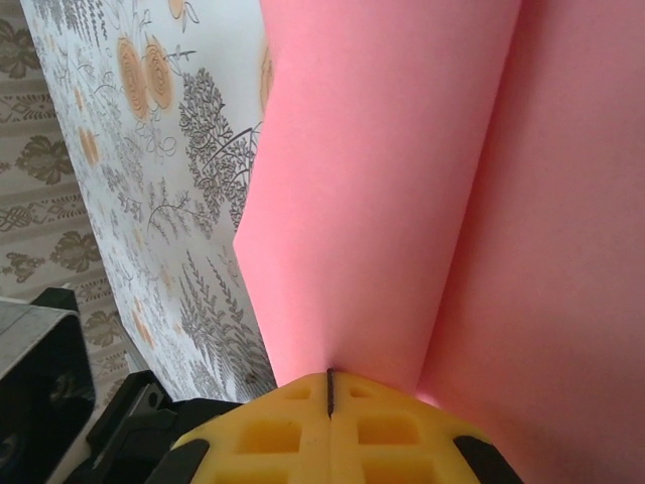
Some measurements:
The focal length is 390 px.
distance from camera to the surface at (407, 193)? 6.8 cm
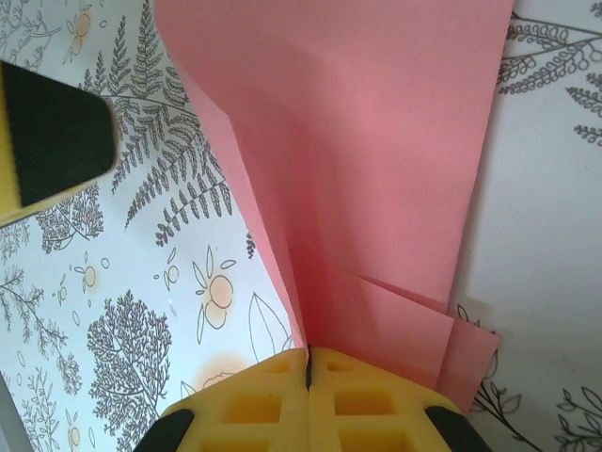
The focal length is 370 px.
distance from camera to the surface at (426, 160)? 8.2 cm
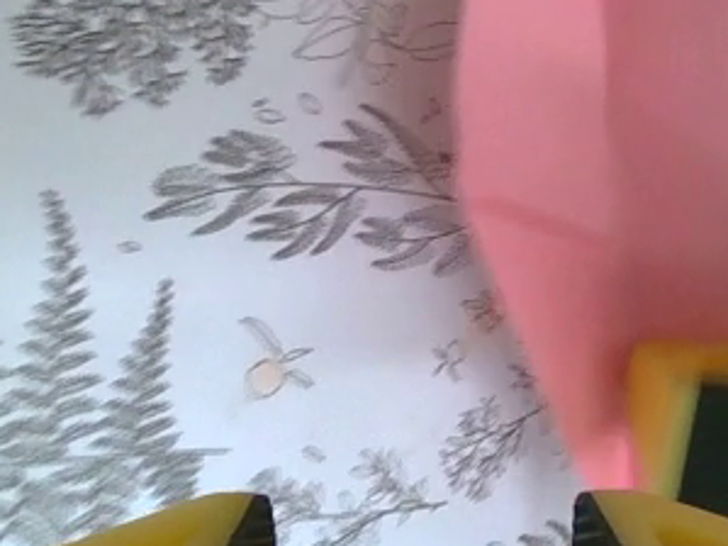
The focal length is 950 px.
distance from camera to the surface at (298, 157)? 20.1 cm
